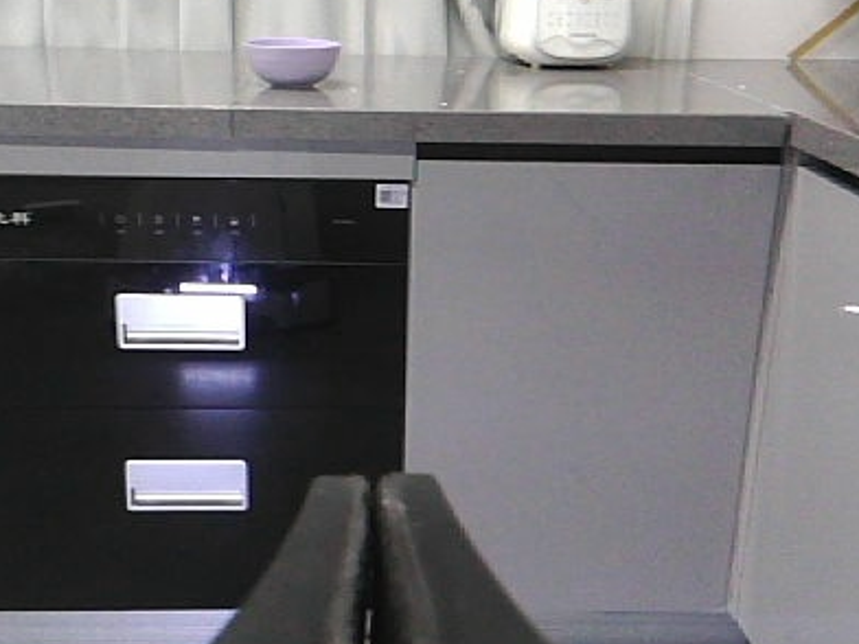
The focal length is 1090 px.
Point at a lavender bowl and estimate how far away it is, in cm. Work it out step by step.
Location: (281, 60)
Edges: (250, 62), (334, 62)
Size in the image = 334 − 250 = 84 px
Real size ≈ 11.1 cm
Depth = focal length × real size / size in the image = 1090 × 11.1 / 84 = 144.0 cm
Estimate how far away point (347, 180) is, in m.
1.374
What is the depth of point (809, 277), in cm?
130.5
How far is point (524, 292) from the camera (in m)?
1.423
